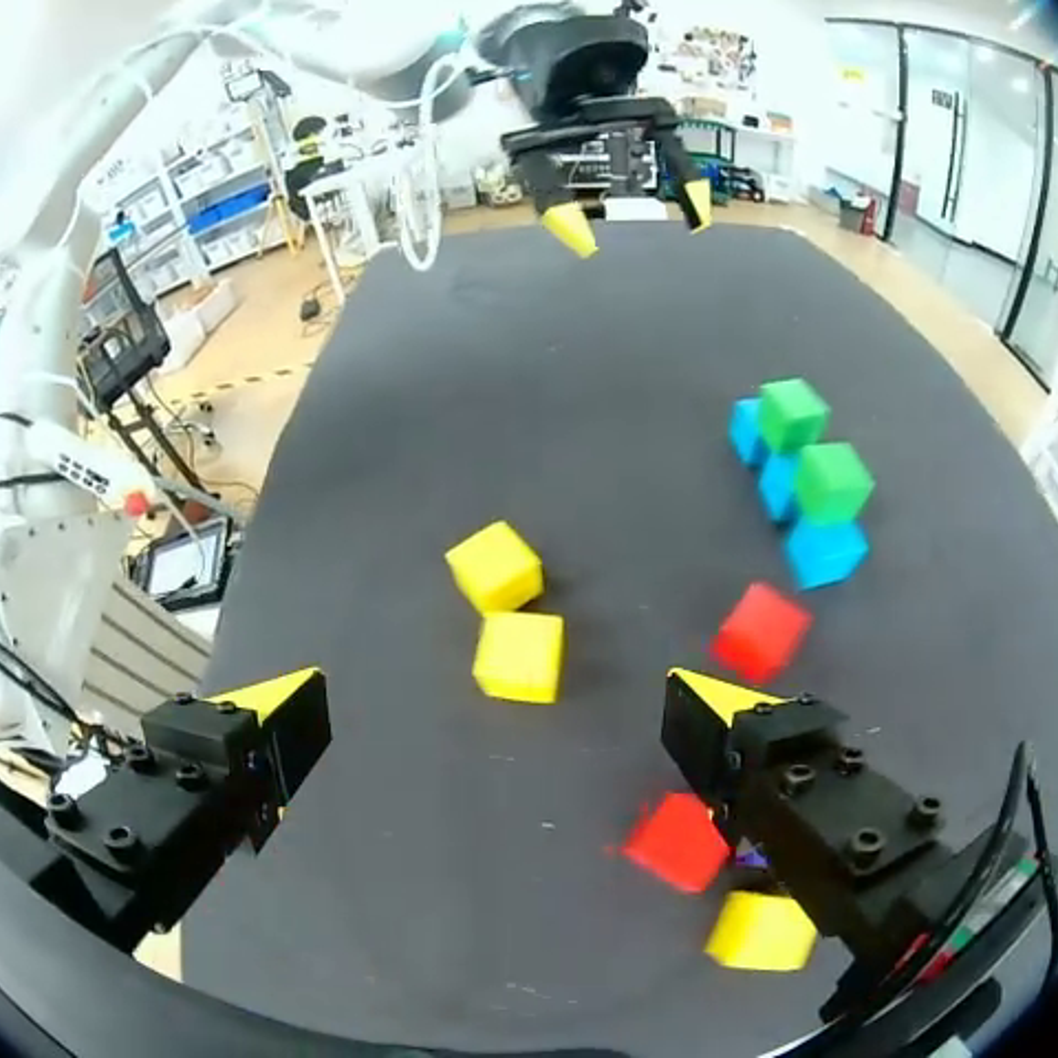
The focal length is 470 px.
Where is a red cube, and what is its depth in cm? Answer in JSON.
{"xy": [759, 638], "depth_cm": 16.9}
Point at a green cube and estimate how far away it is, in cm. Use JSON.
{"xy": [834, 479], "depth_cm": 18.0}
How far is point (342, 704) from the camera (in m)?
0.20
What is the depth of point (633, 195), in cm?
200.4
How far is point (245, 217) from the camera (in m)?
3.06
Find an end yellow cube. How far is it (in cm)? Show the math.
Position in the image: (494, 567)
Edges: (474, 536), (520, 604)
Size in pixels = sqrt((520 - 474)^2 + (604 - 536)^2) = 82 px
Actual size ≈ 3.8 cm
Depth = focal length * actual size / size in pixels = 470 * 3.8 / 82 = 21.8 cm
